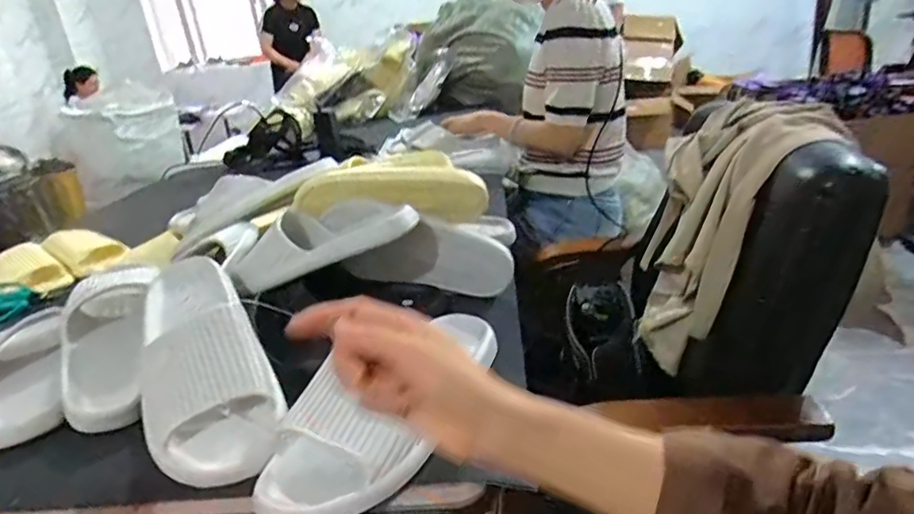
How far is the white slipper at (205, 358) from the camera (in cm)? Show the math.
Opposite edges: (161, 271), (253, 477)
Actual size parallel to the image plane ≈ 21.1 cm
Size in pixels = √((253 − 161)² + (477 − 271)²) = 226 px
Focal length ≈ 570 px
Depth = focal length × actual size / size in pixels = 570 × 21.1 / 226 = 53.2 cm
